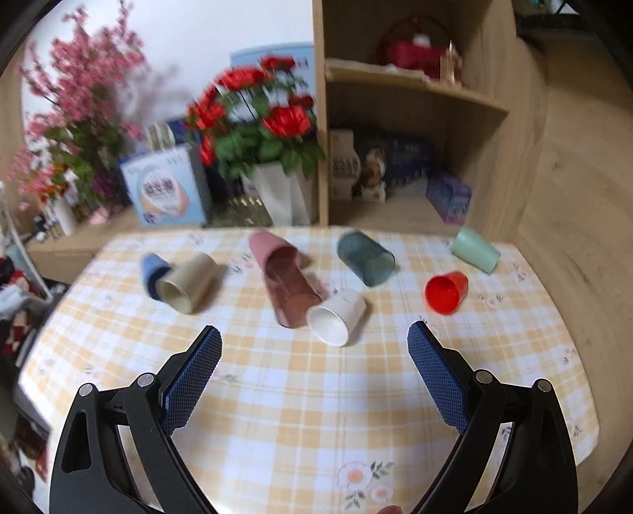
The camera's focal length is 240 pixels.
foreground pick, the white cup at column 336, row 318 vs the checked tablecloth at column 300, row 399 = checked tablecloth
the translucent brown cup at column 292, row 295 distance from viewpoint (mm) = 321
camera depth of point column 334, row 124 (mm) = 674
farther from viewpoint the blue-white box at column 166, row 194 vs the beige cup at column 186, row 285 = blue-white box
